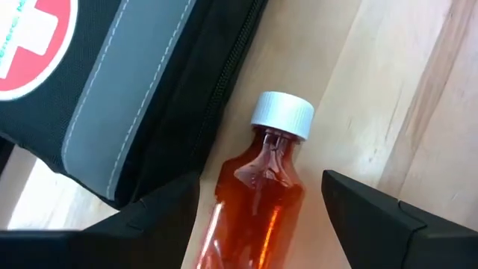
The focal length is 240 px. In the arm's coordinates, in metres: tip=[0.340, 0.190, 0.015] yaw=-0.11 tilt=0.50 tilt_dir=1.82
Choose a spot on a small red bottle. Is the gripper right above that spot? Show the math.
Small red bottle: pixel (257, 198)
Going straight down, the gripper lands at: (264, 178)
Error right in the picture ≈ -0.003 m
Error up in the picture ≈ -0.009 m
Picture right, in the arm's axes = (cos(yaw), sin(yaw)) = (cos(-0.11), sin(-0.11)) = (0.994, -0.110)
Picture up, in the arm's axes = (-sin(yaw), cos(yaw)) = (0.110, 0.994)
Move = error right · picture right + error up · picture up = -0.003 · (0.994, -0.110) + (-0.009) · (0.110, 0.994) = (-0.004, -0.009) m
Target = tip + move = (0.340, 0.190) + (-0.004, -0.009) = (0.336, 0.181) m
Length of the move = √((-0.004)² + (-0.009)²) = 0.010 m
Lined up (within 0.02 m)? 0.010 < 0.02, so yes
